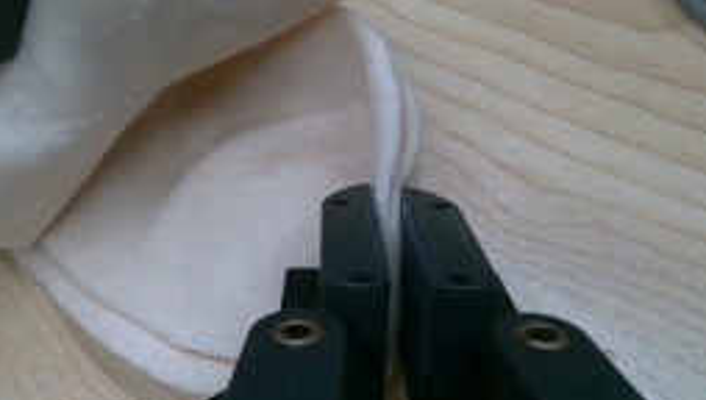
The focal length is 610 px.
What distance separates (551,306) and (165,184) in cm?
7.4

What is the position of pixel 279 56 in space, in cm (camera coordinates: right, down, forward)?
(-1.5, -2.9, 12.3)

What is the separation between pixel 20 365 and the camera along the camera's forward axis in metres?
0.110

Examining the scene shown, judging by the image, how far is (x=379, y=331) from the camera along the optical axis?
0.236ft

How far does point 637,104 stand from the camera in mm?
132

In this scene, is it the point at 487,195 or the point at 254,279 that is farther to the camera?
the point at 487,195

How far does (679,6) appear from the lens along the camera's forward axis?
14.8 cm

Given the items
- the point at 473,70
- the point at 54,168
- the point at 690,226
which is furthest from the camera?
the point at 473,70

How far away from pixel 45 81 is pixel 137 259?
35mm

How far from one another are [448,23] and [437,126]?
0.107 feet

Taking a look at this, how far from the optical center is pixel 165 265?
0.338 feet

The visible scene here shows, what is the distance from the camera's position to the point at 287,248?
0.329ft

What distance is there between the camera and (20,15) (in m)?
0.076

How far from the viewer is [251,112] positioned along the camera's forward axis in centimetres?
11.9

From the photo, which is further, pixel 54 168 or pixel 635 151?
pixel 635 151

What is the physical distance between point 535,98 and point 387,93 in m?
0.040

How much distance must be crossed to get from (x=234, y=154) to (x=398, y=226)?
0.119 feet

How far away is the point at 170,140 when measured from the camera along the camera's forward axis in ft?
0.389

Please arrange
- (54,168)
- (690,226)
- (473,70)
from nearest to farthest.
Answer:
(54,168), (690,226), (473,70)

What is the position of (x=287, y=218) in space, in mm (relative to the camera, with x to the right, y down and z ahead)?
(-11, 3, 103)

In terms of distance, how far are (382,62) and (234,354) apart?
0.061 m

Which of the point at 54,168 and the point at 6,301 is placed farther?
the point at 6,301

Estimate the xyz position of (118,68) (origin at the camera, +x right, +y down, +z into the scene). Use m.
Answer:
(-0.034, -0.019, 0.087)
